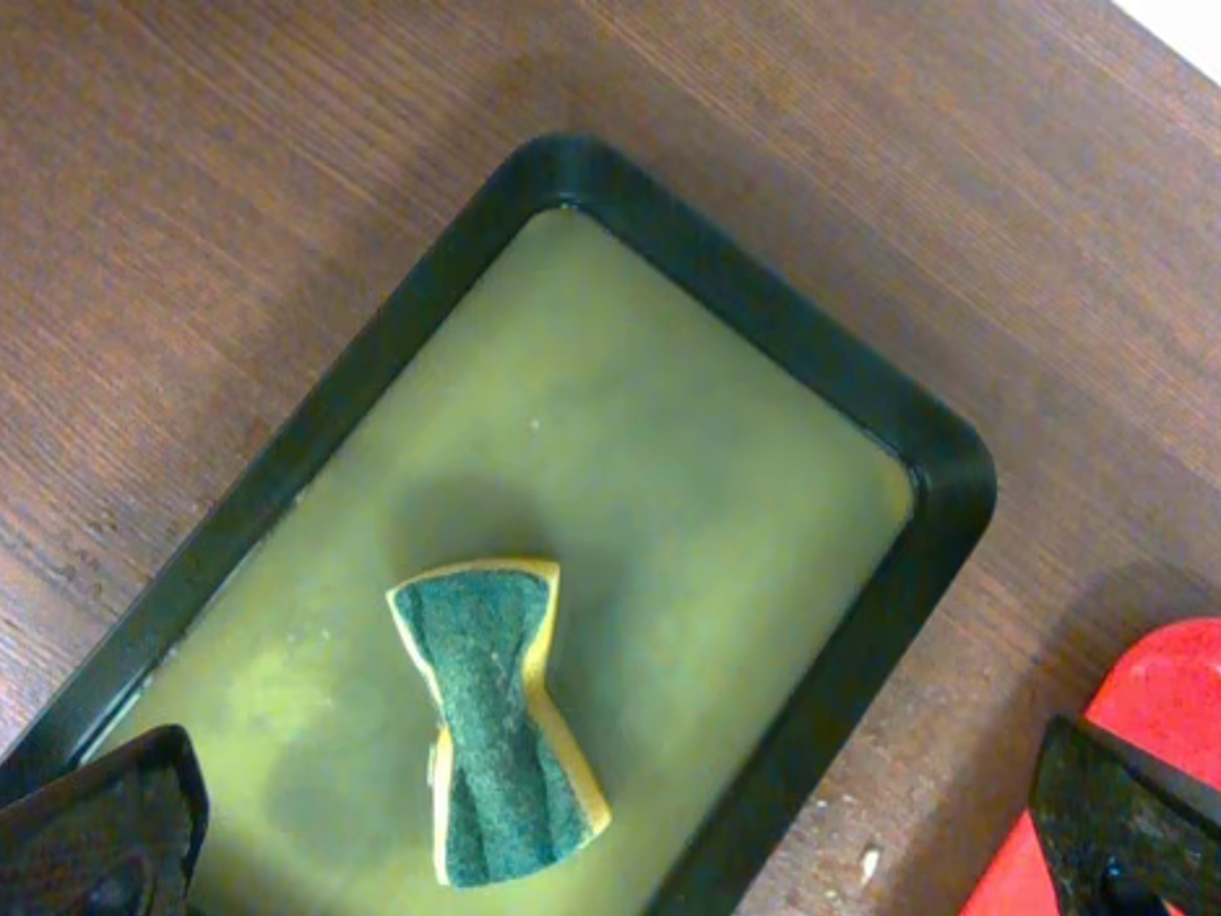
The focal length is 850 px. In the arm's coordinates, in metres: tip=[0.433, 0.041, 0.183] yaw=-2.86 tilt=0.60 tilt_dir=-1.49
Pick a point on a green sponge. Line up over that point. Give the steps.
Green sponge: pixel (521, 810)
Going straight down, the gripper lands at: (545, 652)
Gap right in the image ≈ -0.007 m
Gap up in the image ≈ -0.045 m
Image right, in the arm's axes = (cos(yaw), sin(yaw)) = (cos(-2.86), sin(-2.86)) = (-0.961, -0.278)
Image up, in the arm's axes = (-sin(yaw), cos(yaw)) = (0.278, -0.961)
Move = gap right × image right + gap up × image up = -0.007 × (-0.961, -0.278) + (-0.045) × (0.278, -0.961) = (-0.006, 0.045) m
Target = tip + move = (0.433, 0.041) + (-0.006, 0.045) = (0.427, 0.086) m
Length of the move = √((-0.006)² + 0.045²) = 0.045 m
Lined up already (within 0.02 m)? 0.045 ≥ 0.02, so no
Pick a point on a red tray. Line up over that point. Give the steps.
Red tray: pixel (1214, 701)
Going straight down, the gripper lands at: (545, 652)
Gap right in the image ≈ 0.251 m
Gap up in the image ≈ -0.021 m
Image right, in the arm's axes = (cos(yaw), sin(yaw)) = (cos(-2.86), sin(-2.86)) = (-0.961, -0.278)
Image up, in the arm's axes = (-sin(yaw), cos(yaw)) = (0.278, -0.961)
Move = gap right × image right + gap up × image up = 0.251 × (-0.961, -0.278) + (-0.021) × (0.278, -0.961) = (-0.247, -0.050) m
Target = tip + move = (0.433, 0.041) + (-0.247, -0.050) = (0.186, -0.009) m
Length of the move = √((-0.247)² + (-0.050)²) = 0.252 m
Lined up already (within 0.02 m)? 0.252 ≥ 0.02, so no
